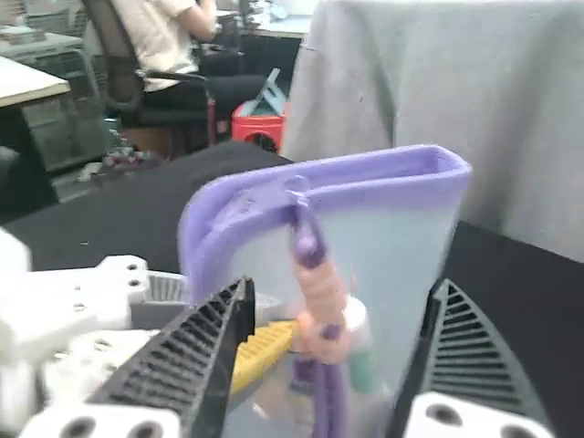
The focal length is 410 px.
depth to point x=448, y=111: 0.521 metres
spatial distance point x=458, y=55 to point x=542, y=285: 0.283 metres
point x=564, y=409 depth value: 0.280 metres
